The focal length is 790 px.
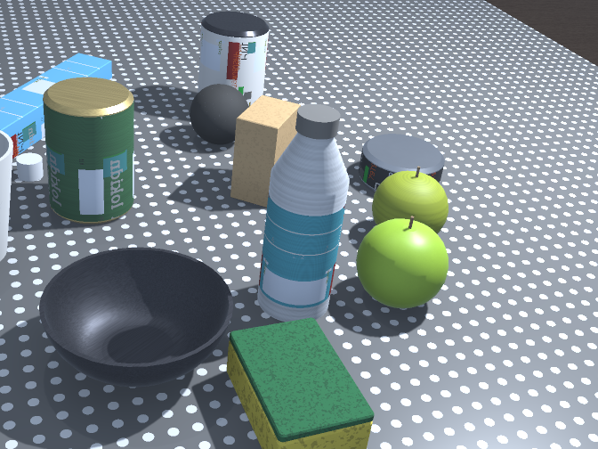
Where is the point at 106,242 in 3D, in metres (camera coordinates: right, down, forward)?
(-0.164, 0.016, 0.672)

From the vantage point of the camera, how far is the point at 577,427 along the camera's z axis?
55.1 centimetres

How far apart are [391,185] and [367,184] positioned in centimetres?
10.5

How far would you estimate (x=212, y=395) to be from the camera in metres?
0.536

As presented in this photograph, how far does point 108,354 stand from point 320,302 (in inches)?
6.45

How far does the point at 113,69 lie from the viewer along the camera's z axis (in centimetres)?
98.7

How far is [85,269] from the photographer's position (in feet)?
1.881

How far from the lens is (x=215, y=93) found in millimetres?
811

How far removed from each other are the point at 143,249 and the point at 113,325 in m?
0.060

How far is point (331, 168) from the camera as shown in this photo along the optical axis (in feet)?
1.811

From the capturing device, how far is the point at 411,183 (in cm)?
69.3

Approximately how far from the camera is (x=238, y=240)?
0.698 metres

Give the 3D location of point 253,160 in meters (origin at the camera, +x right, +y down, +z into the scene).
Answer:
(-0.042, -0.059, 0.729)

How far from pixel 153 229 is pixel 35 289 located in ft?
0.408

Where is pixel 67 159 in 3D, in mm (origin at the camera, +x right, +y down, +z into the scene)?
(-193, -54, 655)

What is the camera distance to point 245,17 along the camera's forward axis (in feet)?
2.863

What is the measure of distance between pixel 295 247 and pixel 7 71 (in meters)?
0.547

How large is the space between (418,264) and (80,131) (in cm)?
29.1

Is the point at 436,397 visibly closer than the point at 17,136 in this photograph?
Yes
